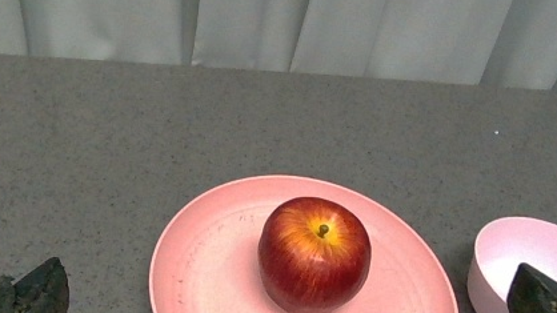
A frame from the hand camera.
closer to TCP (the apple/the bowl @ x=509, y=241): The apple
